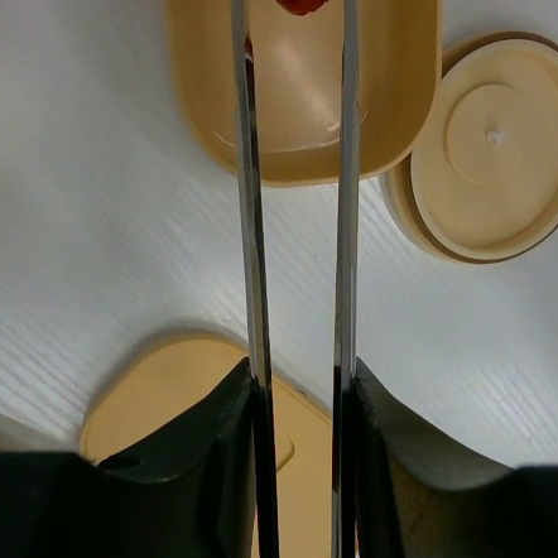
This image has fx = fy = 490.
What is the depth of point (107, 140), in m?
0.20
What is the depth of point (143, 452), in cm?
7.8
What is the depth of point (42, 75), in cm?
18.9
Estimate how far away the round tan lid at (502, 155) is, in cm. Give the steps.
True size ~ 10.5 cm
Opposite edges: (465, 259), (542, 44)
Apparent size = sqrt((542 - 465)**2 + (259 - 44)**2) = 228 px
Distance = focal length * true size / apparent size = 490 * 10.5 / 228 = 22.6 cm
